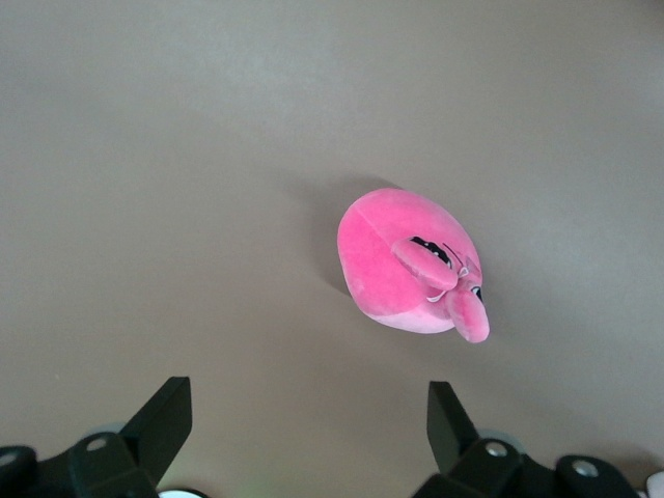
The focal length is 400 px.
- how much the gripper must go left-right, up-down and front-back for touching the pink toy seen at [409, 256] in inches? Format: JSON Positive means right and up and forward.
- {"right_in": 3.0, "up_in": 1.7, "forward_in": 7.6}
